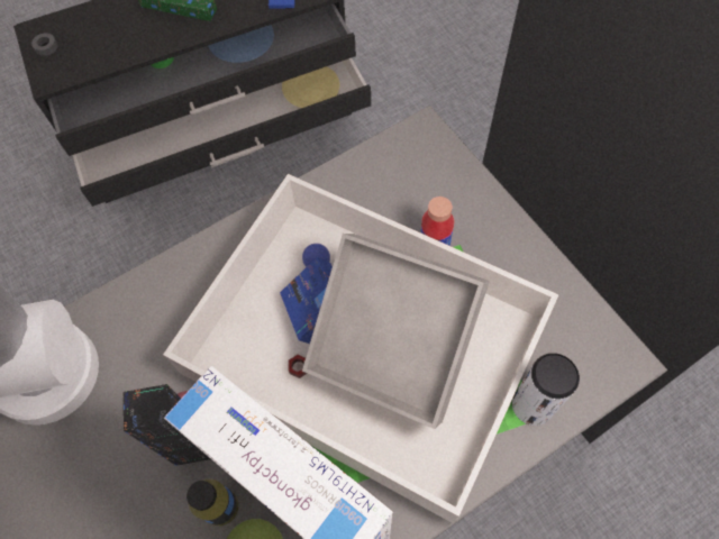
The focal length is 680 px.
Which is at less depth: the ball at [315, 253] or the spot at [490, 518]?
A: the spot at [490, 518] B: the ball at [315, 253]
B
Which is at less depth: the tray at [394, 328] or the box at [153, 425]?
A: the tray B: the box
B
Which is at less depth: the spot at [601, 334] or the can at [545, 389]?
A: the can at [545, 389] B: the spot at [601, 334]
A
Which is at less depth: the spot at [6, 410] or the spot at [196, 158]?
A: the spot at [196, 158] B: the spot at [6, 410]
B
